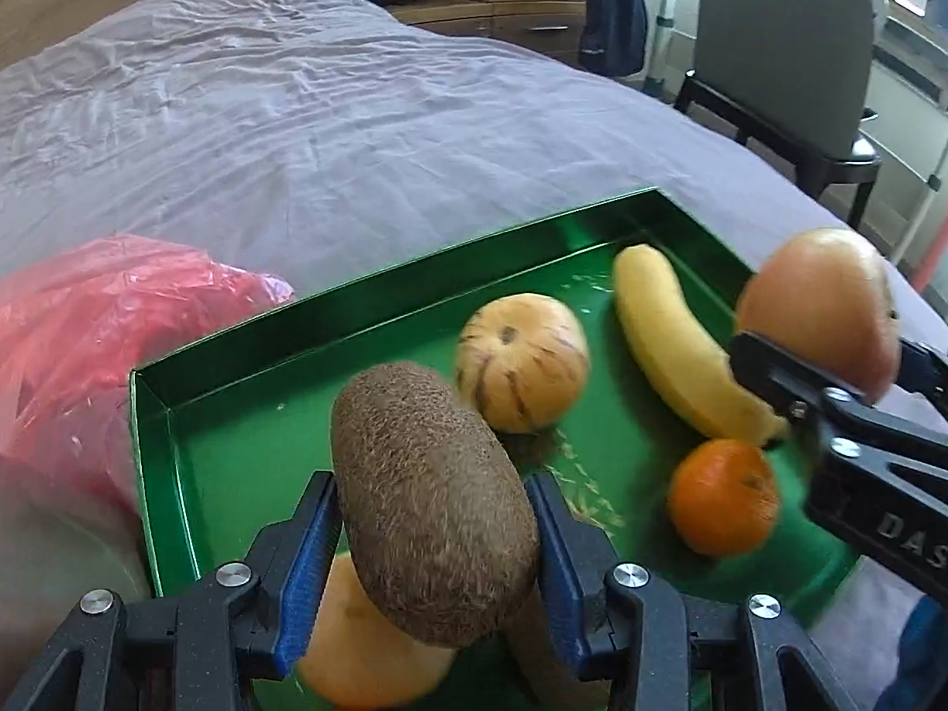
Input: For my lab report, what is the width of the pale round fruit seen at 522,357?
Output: My estimate is 5.0 centimeters.
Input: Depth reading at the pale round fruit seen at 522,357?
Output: It's roughly 16.6 centimeters from the lens.
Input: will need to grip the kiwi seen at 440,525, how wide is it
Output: Around 3.9 centimeters, I'd say.
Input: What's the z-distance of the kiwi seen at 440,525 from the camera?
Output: About 8.8 centimeters from the camera.
